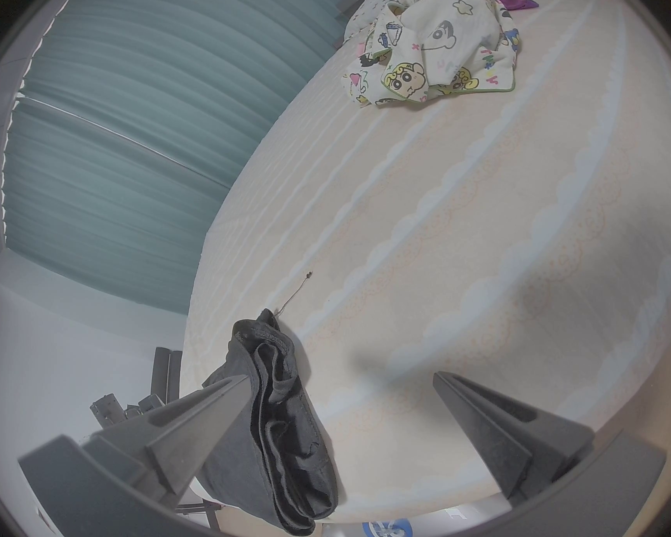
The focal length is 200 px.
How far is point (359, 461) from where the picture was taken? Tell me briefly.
I'd estimate 9.9 cm.
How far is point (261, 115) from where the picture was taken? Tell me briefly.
I'd estimate 119.2 cm.
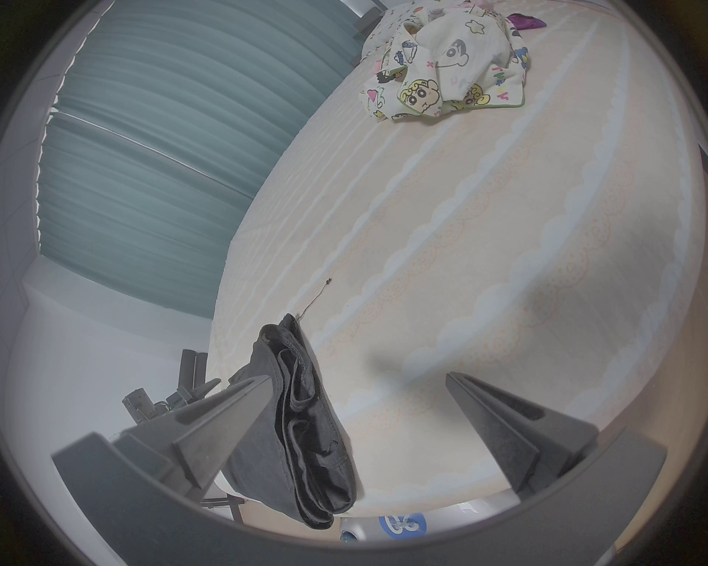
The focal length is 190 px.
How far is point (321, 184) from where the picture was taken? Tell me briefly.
I'd estimate 32.5 cm.
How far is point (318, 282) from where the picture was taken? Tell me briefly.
I'd estimate 22.5 cm.
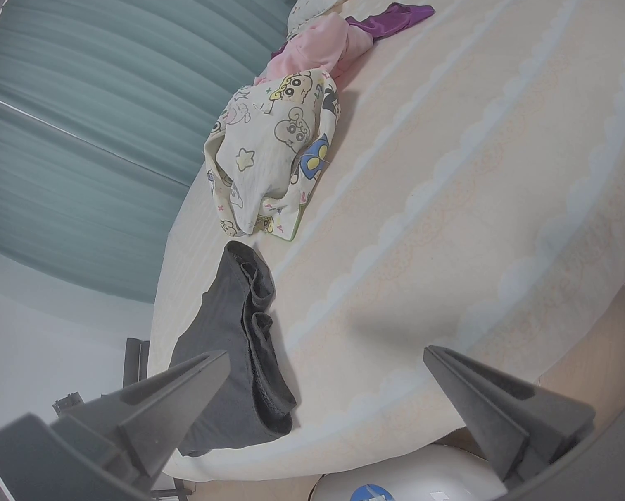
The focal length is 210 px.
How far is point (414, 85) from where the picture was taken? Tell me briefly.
I'd estimate 15.9 cm.
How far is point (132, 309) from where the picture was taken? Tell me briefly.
I'd estimate 198.4 cm.
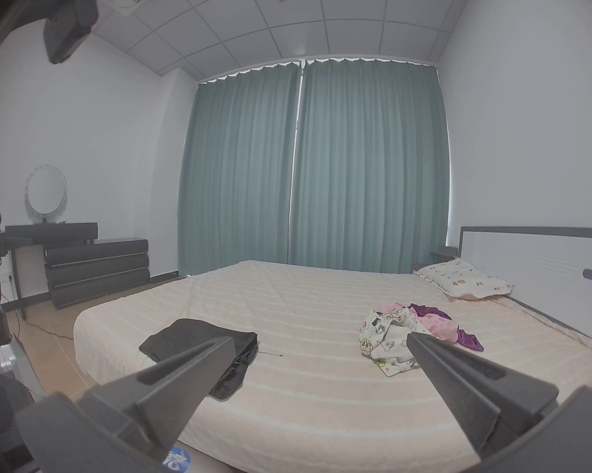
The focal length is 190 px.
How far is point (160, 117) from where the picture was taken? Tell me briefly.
I'd estimate 194.6 cm.
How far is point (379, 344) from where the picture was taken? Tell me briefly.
I'd estimate 43.6 cm.
